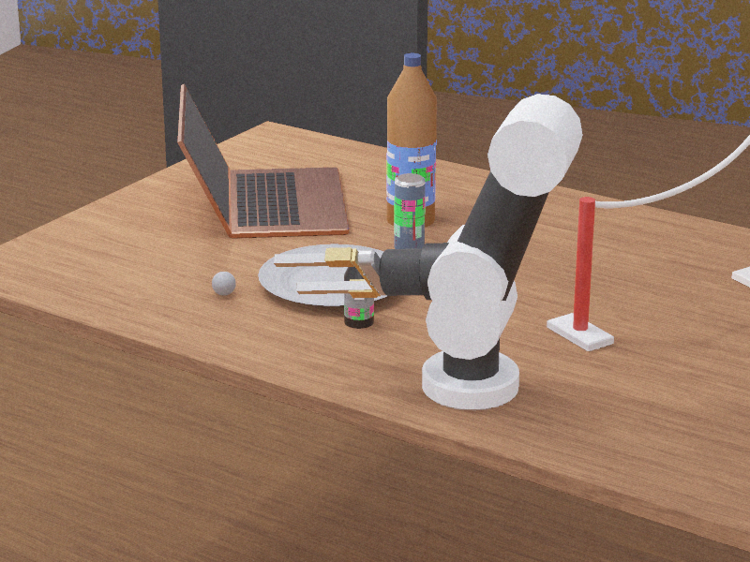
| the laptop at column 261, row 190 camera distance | 10.8 feet |
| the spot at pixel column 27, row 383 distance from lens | 14.0 feet |
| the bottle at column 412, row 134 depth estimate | 10.1 feet |
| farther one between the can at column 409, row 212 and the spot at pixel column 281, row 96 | the spot at pixel column 281, row 96 |
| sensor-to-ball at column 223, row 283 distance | 9.4 feet |
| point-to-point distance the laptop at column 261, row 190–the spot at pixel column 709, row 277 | 2.8 feet |
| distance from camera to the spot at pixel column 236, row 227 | 10.2 feet |
